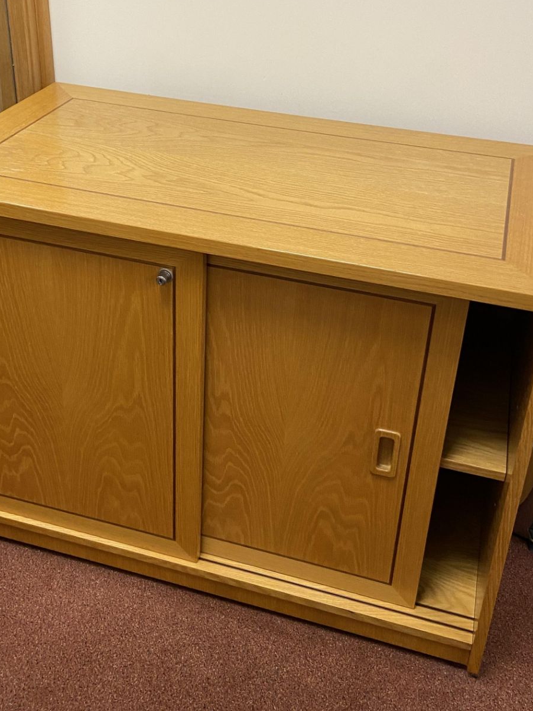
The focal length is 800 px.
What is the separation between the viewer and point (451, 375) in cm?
109

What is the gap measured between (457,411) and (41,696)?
0.77 meters

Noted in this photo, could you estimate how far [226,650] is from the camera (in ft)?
4.40

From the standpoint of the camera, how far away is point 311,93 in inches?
57.5

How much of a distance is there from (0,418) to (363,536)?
0.63 m

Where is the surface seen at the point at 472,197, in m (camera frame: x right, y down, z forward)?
(0.31, -0.24, 1.17)

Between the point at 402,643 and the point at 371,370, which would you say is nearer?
the point at 371,370

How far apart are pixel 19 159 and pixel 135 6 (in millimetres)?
455

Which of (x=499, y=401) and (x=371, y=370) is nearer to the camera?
(x=371, y=370)

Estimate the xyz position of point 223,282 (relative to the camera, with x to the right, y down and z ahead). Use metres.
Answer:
(-0.06, -0.10, 1.11)

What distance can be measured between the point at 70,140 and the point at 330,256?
54 cm

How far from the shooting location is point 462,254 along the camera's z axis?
3.35 feet

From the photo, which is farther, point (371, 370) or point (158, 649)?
point (158, 649)

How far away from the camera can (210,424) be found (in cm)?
125

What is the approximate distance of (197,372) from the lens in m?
1.19

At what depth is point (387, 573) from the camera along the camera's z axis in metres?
1.31

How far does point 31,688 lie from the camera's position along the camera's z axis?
127 cm

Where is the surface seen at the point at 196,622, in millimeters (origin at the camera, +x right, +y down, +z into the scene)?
(-117, 442, 1381)

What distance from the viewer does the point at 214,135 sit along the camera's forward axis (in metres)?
1.33

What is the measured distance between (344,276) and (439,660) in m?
0.71

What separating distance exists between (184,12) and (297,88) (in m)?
0.26
